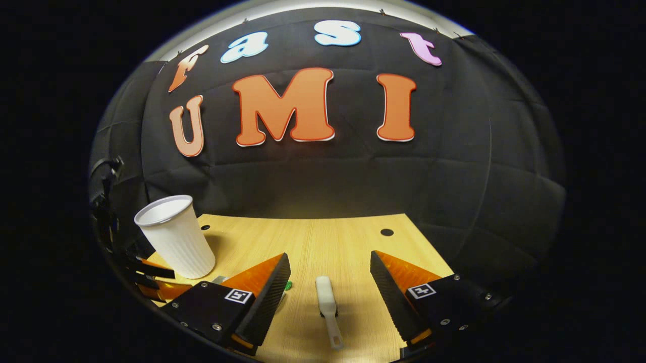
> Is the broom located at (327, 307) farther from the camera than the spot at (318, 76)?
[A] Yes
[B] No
B
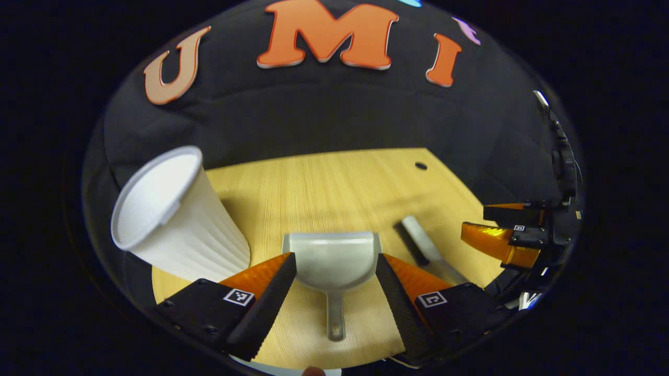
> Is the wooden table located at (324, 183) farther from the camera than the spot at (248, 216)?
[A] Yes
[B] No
A
